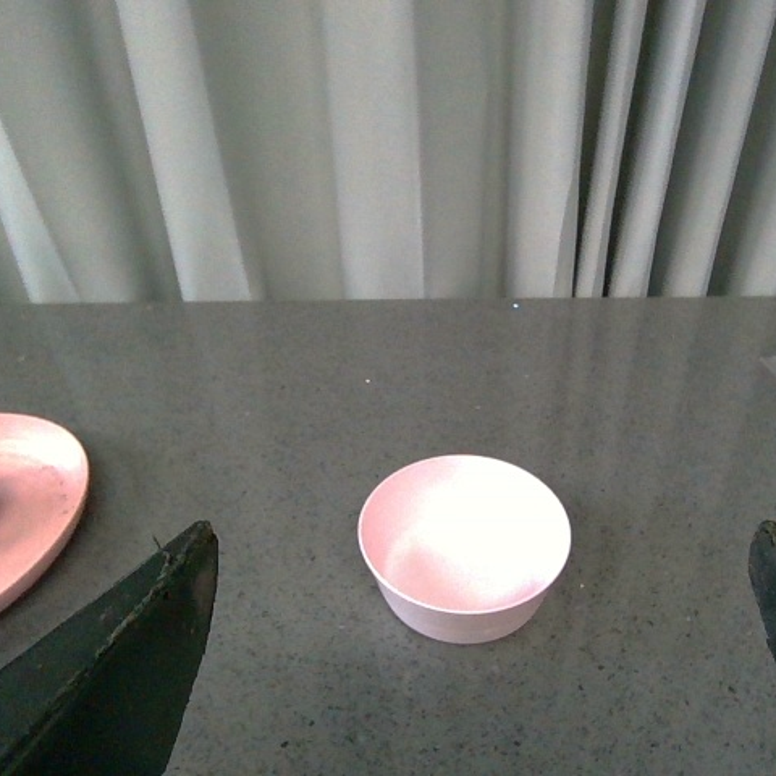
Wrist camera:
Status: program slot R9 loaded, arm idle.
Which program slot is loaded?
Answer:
Slot R9
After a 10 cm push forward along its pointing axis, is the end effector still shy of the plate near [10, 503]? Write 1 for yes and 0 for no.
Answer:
1
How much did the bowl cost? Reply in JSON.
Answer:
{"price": null, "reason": "The price can't be told from the photo."}
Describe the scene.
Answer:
A pale pink bowl sits on a dark grey tabletop, with part of a pink dish at the left edge. Light grey curtains hang behind the table, and dark gripper fingers show at the lower left and right edges.
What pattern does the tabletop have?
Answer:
The tabletop is covered in small, fine speckles.
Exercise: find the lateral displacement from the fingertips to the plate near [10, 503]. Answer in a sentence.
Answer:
Lining my fingers up with the plate near [10, 503] takes a sideways move of 29.4 cm to the left.
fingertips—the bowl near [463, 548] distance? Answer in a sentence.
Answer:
From the end effector fingertips to the bowl near [463, 548] it is 31.4 cm.
